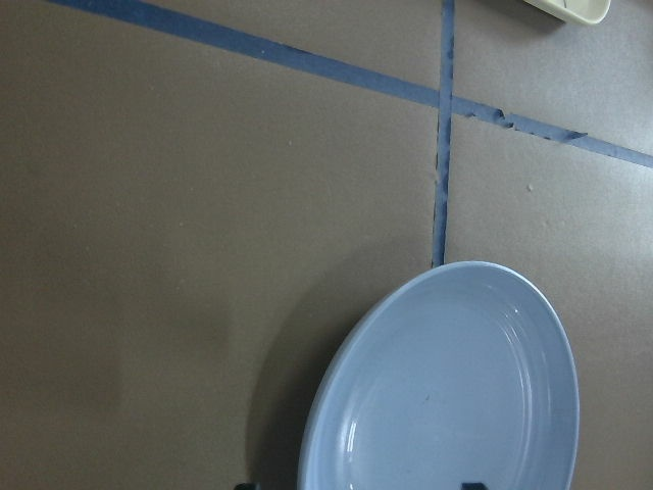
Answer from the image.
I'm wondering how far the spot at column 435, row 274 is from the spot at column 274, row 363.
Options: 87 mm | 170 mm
87 mm
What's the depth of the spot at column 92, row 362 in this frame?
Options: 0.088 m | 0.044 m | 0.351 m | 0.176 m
0.176 m
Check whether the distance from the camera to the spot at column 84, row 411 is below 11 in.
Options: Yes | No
Yes
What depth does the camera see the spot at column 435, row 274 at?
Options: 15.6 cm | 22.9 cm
22.9 cm
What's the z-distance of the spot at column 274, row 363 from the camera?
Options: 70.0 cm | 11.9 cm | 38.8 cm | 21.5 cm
21.5 cm
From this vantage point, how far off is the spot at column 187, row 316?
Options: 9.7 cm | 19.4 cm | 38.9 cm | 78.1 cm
19.4 cm
